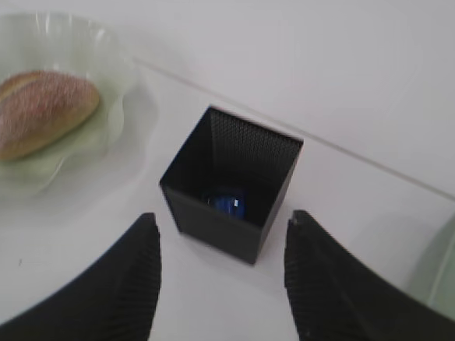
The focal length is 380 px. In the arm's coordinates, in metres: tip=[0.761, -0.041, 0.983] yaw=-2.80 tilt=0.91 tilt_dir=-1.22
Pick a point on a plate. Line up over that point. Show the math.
Plate: pixel (23, 42)
Where the gripper would land: (220, 296)
Offset right in the picture ~ -0.205 m
Offset up in the picture ~ 0.256 m
Picture right, in the arm's axes = (cos(yaw), sin(yaw)) = (cos(-2.80), sin(-2.80)) = (-0.942, -0.335)
Picture up, in the arm's axes = (-sin(yaw), cos(yaw)) = (0.335, -0.942)
Move = offset right * picture right + offset up * picture up = -0.205 * (-0.942, -0.335) + 0.256 * (0.335, -0.942) = (0.279, -0.172) m
New position = tip + move = (0.761, -0.041) + (0.279, -0.172) = (1.040, -0.213) m
Distance to move = sqrt(0.279**2 + (-0.172)**2) = 0.328 m
Lined up already (within 0.02 m)? 0.328 >= 0.02, so no
